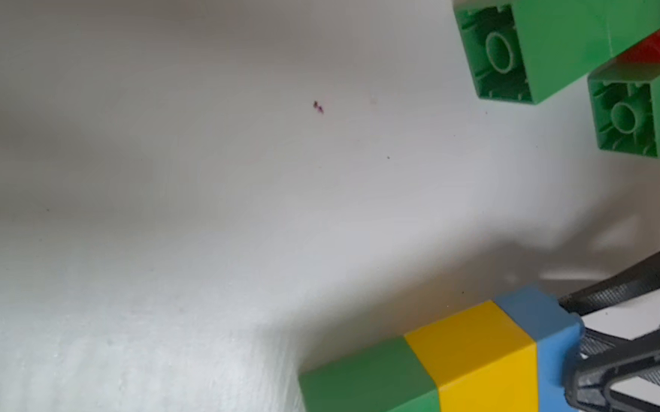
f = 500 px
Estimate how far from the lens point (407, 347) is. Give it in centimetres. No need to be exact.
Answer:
around 18 cm
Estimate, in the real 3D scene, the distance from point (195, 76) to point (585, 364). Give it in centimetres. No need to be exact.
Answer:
around 16 cm
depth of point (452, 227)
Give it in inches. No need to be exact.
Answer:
around 7 in
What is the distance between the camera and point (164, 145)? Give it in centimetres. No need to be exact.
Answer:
around 15 cm
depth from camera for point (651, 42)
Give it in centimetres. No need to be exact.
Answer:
around 18 cm
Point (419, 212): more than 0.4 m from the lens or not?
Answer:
no
